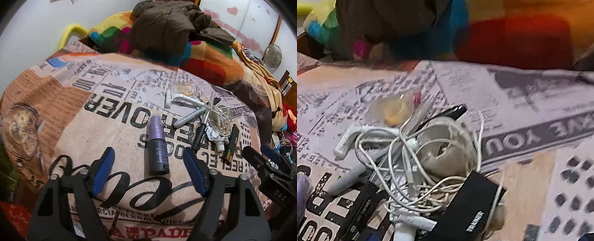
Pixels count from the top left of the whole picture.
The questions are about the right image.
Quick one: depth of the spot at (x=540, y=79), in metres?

About 0.270 metres

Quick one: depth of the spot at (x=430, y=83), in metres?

About 0.302 metres

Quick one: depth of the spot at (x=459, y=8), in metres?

About 0.382 metres

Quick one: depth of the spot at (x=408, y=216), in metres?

About 0.162 metres

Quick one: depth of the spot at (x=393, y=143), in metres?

About 0.216 metres

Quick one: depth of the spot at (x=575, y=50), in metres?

About 0.311 metres

